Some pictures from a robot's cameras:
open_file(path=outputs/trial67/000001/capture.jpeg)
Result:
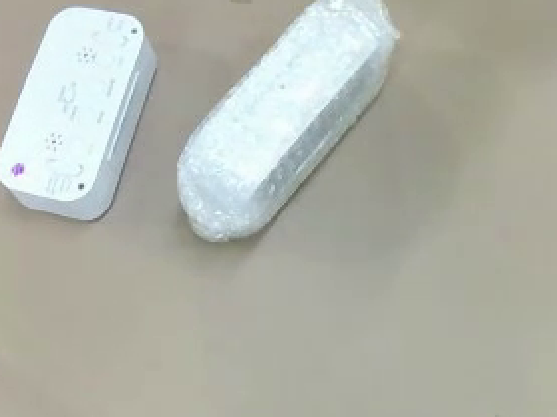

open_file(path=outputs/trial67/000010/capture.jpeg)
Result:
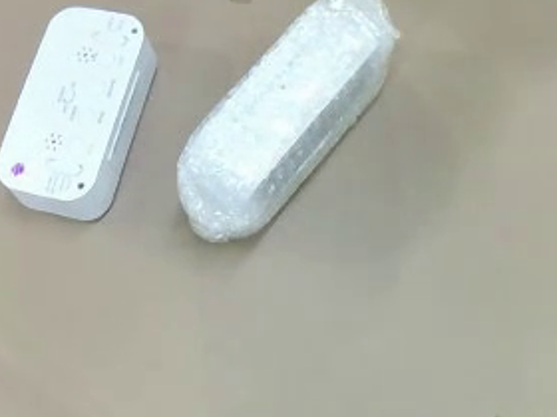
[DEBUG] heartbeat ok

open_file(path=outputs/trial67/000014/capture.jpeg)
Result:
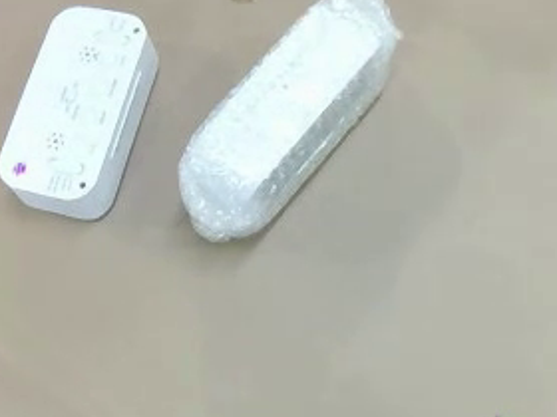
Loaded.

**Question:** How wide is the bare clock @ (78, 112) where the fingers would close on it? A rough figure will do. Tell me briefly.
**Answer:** A grasp on the bare clock @ (78, 112) requires a jaw opening of about 8 cm.

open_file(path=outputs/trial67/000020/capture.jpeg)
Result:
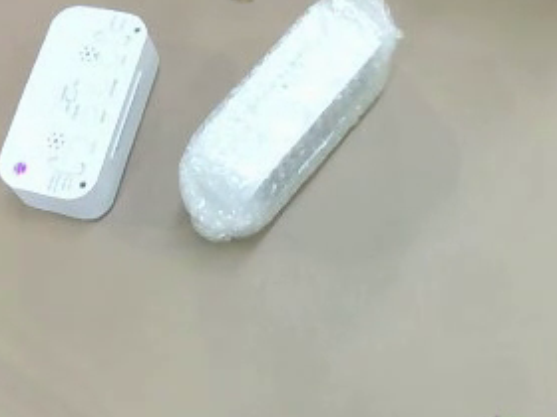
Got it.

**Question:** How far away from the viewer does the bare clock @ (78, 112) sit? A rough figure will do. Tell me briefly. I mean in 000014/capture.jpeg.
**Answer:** The camera sees the bare clock @ (78, 112) at a depth of 45 cm.

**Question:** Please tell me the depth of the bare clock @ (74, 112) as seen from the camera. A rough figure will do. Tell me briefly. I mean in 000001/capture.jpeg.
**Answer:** The bare clock @ (74, 112) sits 44 cm from the camera.

